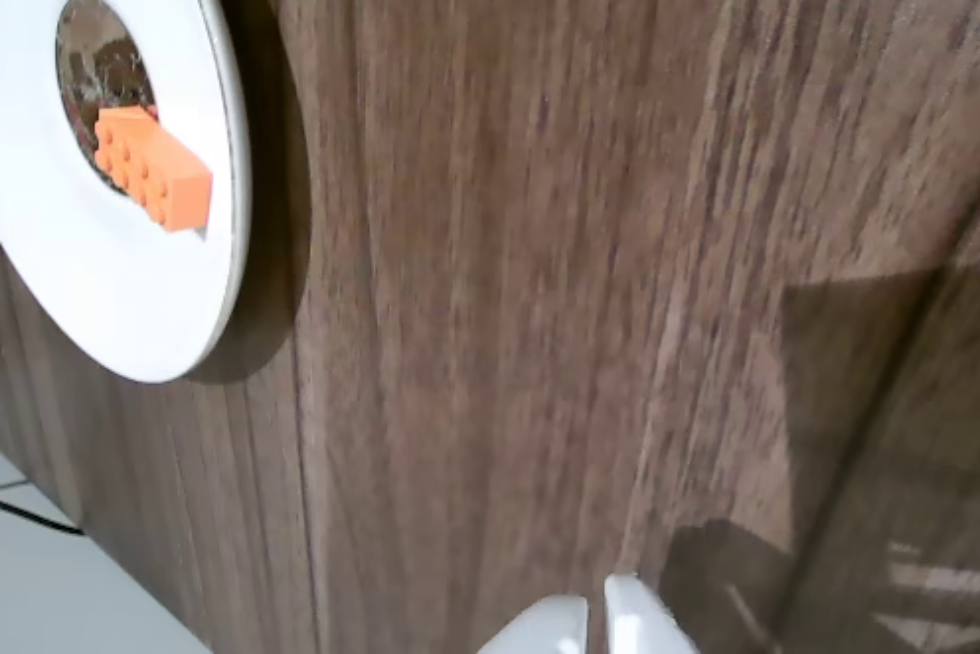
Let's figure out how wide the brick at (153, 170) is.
The breadth of the brick at (153, 170) is about 2.0 centimetres.

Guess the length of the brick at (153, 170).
Measured along its longest side, the brick at (153, 170) is about 4.1 centimetres.

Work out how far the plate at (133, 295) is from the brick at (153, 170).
The estimated distance from the brick at (153, 170) to the plate at (133, 295) is 6.2 centimetres.

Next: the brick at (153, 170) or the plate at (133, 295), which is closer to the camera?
Checking the brick at (153, 170) against the plate at (133, 295), the one with less depth is the brick.

